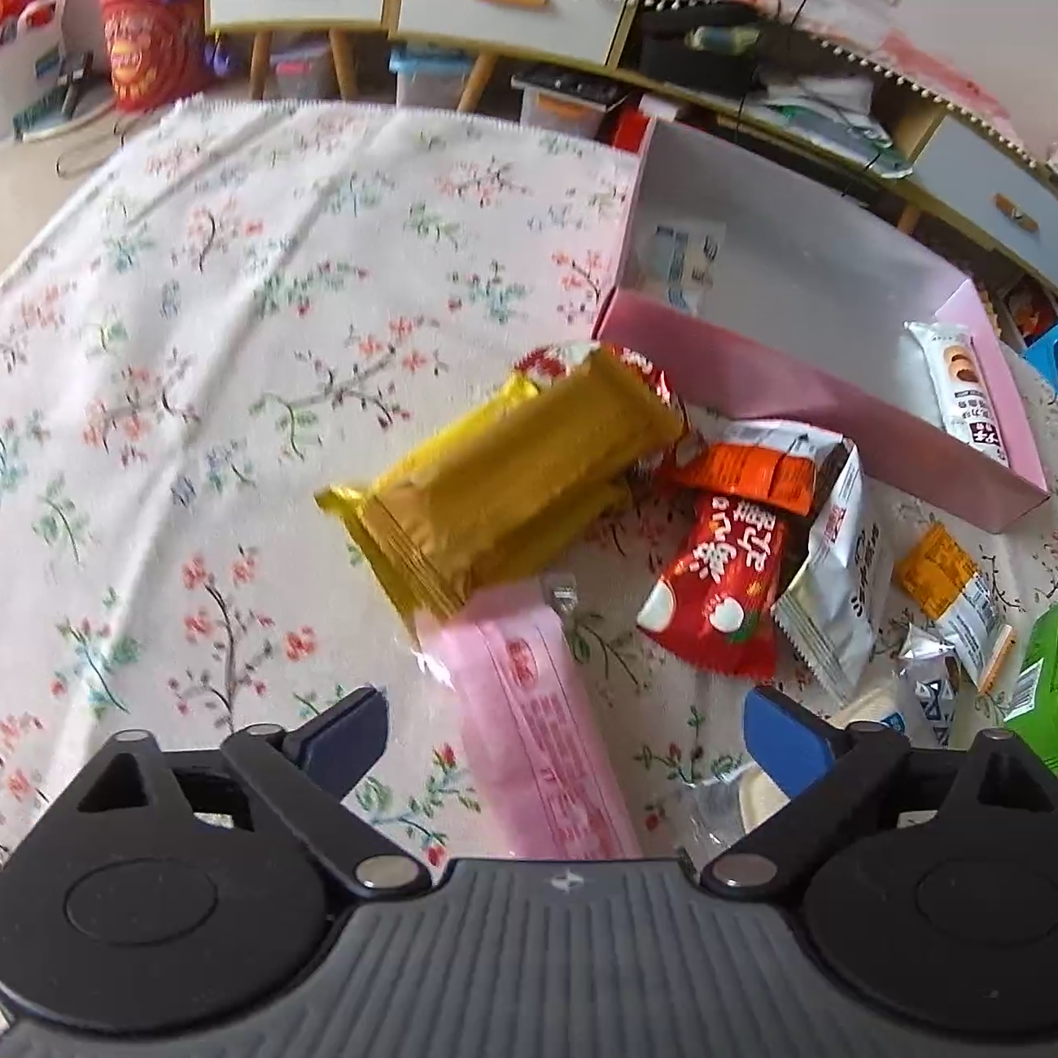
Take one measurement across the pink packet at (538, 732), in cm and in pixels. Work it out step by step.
True size ≈ 3.5 cm
Edge pixels: (467, 758), (593, 714)
Size in pixels = √((593 - 467)² + (758 - 714)²) = 133 px
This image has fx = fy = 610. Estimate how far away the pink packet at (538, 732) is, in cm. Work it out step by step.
Distance from the camera = focal length × true size / size in pixels = 610 × 3.5 / 133 = 16.1 cm
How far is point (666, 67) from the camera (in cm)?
72.8
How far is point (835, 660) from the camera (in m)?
0.201
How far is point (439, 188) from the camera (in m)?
0.285
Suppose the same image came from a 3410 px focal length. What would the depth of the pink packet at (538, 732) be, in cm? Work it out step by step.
Distance from the camera = focal length × true size / size in pixels = 3410 × 3.5 / 133 = 89.7 cm
